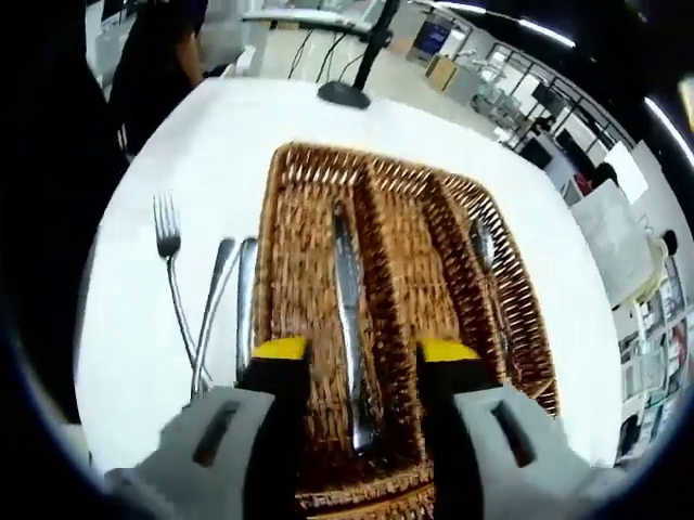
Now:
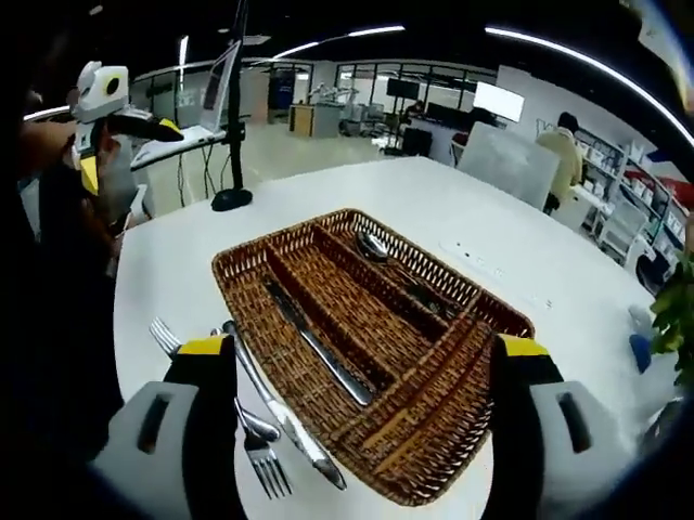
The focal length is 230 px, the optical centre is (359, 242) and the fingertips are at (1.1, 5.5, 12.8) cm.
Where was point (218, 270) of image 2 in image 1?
[280, 162]
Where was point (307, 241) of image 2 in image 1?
[414, 189]
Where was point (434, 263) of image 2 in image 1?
[534, 314]
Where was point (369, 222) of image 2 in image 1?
[493, 213]
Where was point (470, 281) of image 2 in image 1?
[551, 363]
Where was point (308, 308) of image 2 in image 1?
[373, 281]
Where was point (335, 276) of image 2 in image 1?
[424, 257]
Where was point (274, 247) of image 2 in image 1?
[373, 173]
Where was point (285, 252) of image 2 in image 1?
[381, 188]
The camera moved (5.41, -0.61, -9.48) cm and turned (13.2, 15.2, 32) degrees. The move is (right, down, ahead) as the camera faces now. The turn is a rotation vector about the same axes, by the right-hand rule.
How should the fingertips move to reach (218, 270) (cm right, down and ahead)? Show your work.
Match in image 1: (280, 162)
Lens distortion: too large to triangulate
Depth by eye ~ 25.4 cm
Right of the camera ~ -18.1 cm
Down from the camera ~ 3.7 cm
From the fingertips = (right, down, depth) - fingertips = (-18.1, 3.7, 25.4) - (1.1, 5.5, 12.8) = (-19.2, -1.8, 12.6) cm
Would closing now pinch that exact spot? no
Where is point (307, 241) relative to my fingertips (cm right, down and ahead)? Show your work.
Match in image 1: (414, 189)
Lens distortion: small
Corrected for the turn = (414, 189) rotated by (-13.2, -15.2, -32) degrees = (334, 237)
Parallax in x = 334 - 307 = 27 px
Pixels from centre = 334 - 359 = -25 px
Depth = (focal length * move right - pixels from centre * move ahead) / parallax = (230 * 5.41 - (-25) * (-9.48)) / 27 = (1244.3 - 237) / 27 = 1007.3 / 27 = 37.3 cm
Right of the camera = (x - centre x) * depth / focal length = (307 - 359) * 37.3 / 230 = -8.4 cm
Down from the camera = (y - centre y) * depth / focal length = (241 - 242) * 37.3 / 230 = -0.2 cm
From the fingertips = (right, down, depth) - fingertips = (-8.4, -0.2, 37.3) - (1.1, 5.5, 12.8) = (-9.5, -5.7, 24.5) cm
Would closing now pinch that exact spot? no
